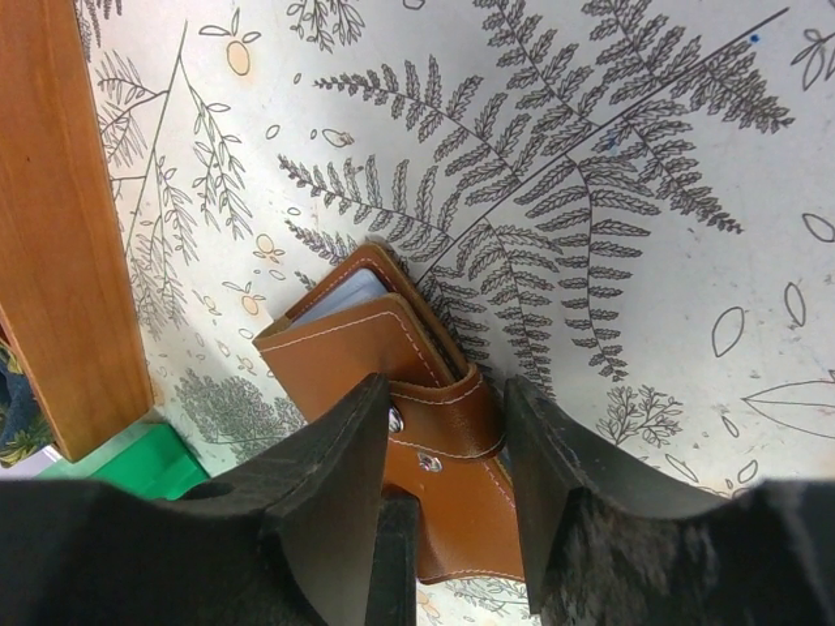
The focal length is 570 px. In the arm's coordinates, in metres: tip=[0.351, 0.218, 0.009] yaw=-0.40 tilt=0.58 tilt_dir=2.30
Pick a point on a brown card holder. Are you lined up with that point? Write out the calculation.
Brown card holder: at (386, 338)
Where the gripper would land: (448, 388)
Error right in the image ≈ -0.017 m
Error up in the image ≈ 0.014 m
Image right, in the arm's axes = (cos(yaw), sin(yaw)) = (cos(-0.40), sin(-0.40)) = (0.921, -0.389)
Image up, in the arm's axes = (-sin(yaw), cos(yaw)) = (0.389, 0.921)
Move = error right × image right + error up × image up = -0.017 × (0.921, -0.389) + 0.014 × (0.389, 0.921) = (-0.010, 0.020) m
New position = tip + move = (0.351, 0.218) + (-0.010, 0.020) = (0.341, 0.238) m
Length of the move = √((-0.010)² + 0.020²) = 0.022 m
Lined up (within 0.02 m)? 0.022 ≥ 0.02, so no
